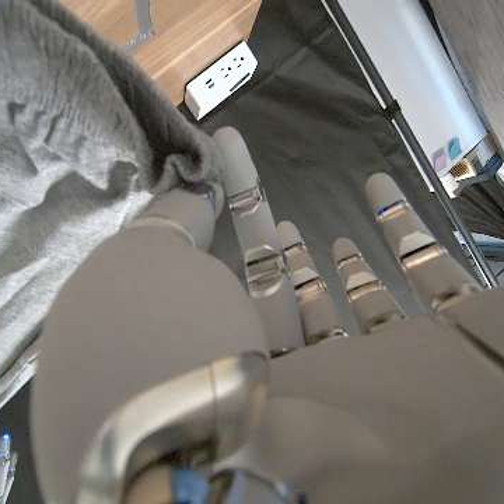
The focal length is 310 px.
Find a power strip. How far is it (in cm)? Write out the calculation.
Location: (227, 74)
Opposite edges: (188, 105), (253, 55)
Apparent size = sqrt((253 - 188)^2 + (105 - 55)^2) = 82 px
Actual size: about 15.2 cm
Depth = focal length * actual size / apparent size = 310 * 15.2 / 82 = 57.5 cm
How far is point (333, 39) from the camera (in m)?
0.633
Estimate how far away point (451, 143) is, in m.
1.259
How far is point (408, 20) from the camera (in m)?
1.233
